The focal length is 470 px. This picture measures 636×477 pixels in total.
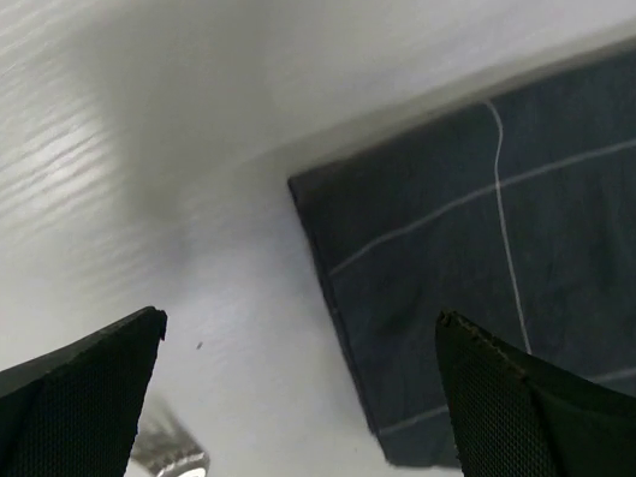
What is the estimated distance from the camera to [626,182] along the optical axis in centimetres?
20.3

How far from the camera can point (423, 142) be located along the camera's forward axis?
0.571 ft

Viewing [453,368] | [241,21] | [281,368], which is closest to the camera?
[453,368]

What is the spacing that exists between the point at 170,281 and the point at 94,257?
28mm

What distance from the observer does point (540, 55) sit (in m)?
0.175

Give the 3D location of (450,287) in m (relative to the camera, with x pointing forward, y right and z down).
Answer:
(0.206, 0.058, 0.022)

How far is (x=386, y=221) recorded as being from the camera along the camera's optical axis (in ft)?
0.603

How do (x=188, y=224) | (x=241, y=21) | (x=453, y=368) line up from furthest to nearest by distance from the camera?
(x=188, y=224) > (x=241, y=21) > (x=453, y=368)

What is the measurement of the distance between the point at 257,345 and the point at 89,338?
0.308 ft

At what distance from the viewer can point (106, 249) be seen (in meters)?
0.171

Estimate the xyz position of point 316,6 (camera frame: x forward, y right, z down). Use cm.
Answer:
(15.3, 0.0, -7.4)

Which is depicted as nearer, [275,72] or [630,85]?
[275,72]

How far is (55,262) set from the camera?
169mm

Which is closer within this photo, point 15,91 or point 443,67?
point 15,91

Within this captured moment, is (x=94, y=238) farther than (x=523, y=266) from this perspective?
No

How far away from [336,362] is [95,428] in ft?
0.404

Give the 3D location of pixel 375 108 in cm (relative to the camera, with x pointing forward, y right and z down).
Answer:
(17.0, 2.0, -4.6)

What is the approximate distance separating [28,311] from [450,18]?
18.5 cm

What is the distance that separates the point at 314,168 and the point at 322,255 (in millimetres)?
33

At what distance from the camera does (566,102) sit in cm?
18.0

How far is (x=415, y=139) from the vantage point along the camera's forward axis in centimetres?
17.3

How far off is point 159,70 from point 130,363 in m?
0.091

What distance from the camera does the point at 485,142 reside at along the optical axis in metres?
0.179
